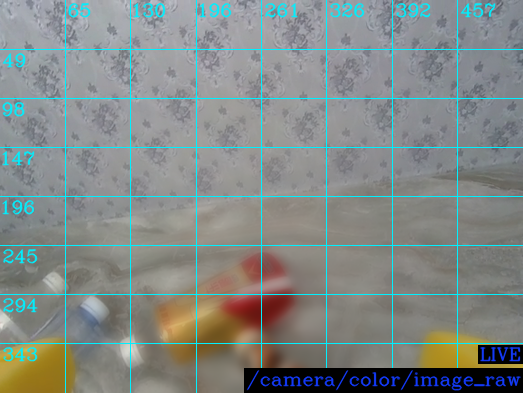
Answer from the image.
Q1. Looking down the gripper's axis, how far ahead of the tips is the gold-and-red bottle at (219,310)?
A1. about 20.5 centimetres

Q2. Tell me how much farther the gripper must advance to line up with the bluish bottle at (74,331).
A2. about 23.0 centimetres

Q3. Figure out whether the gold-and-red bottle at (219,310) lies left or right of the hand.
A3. left

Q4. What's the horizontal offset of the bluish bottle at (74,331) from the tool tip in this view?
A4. left 18.7 centimetres

